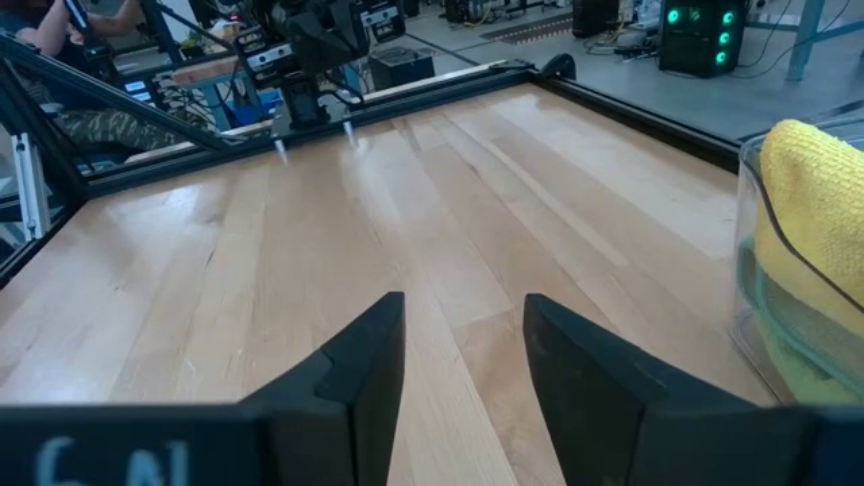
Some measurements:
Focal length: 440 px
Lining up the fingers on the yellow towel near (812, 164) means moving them 12.8 cm to the right and 2.7 cm up.
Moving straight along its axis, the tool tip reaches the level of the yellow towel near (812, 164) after 6.3 cm.
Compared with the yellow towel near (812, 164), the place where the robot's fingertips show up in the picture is lower.
